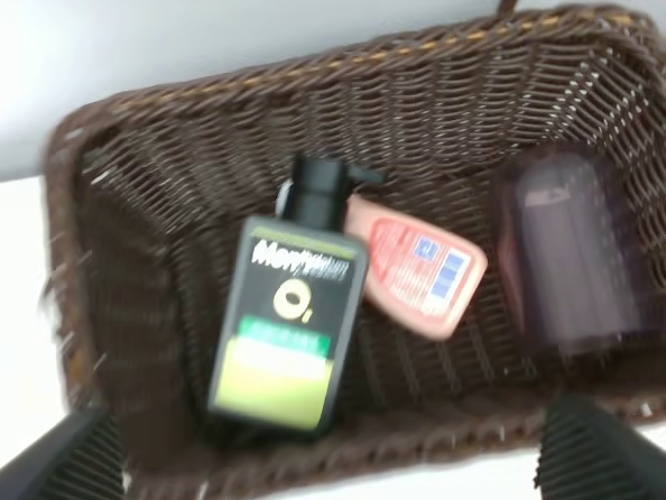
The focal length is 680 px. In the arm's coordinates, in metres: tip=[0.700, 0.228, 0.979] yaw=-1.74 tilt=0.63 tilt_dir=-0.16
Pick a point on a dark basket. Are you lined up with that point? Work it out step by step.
Dark basket: at (158, 170)
Spot straight below the gripper: (323, 418)
Error right in the picture ≈ -0.086 m
Error up in the picture ≈ 0.127 m
Picture right, in the arm's axes = (cos(yaw), sin(yaw)) = (cos(-1.74), sin(-1.74)) = (-0.168, -0.986)
Picture up, in the arm's axes = (-sin(yaw), cos(yaw)) = (0.986, -0.168)
Move = error right · picture right + error up · picture up = -0.086 · (-0.168, -0.986) + 0.127 · (0.986, -0.168) = (0.140, 0.063) m
Goal = tip + move = (0.700, 0.228) + (0.140, 0.063) = (0.840, 0.291) m
Length of the move = √(0.140² + 0.063²) = 0.154 m
Lined up (within 0.02 m)? 0.154 ≥ 0.02, so no
